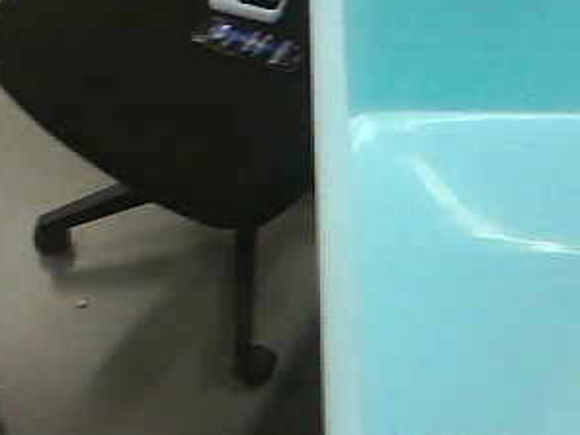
The surface at x=94, y=18 is at a depth of 1.215 m.
The surface at x=475, y=6 lies at roughly 0.218 m from the camera.
Relative to the camera, the surface at x=26, y=41 sits at a depth of 1.186 m.
The 3D distance between the surface at x=26, y=41 and the surface at x=500, y=379 comes to 1.076 m.
Between the surface at x=16, y=186 and the surface at x=440, y=16, the greater distance from the camera belongs to the surface at x=16, y=186.
The estimated distance from the surface at x=475, y=6 to the surface at x=16, y=186 is 1.531 m.
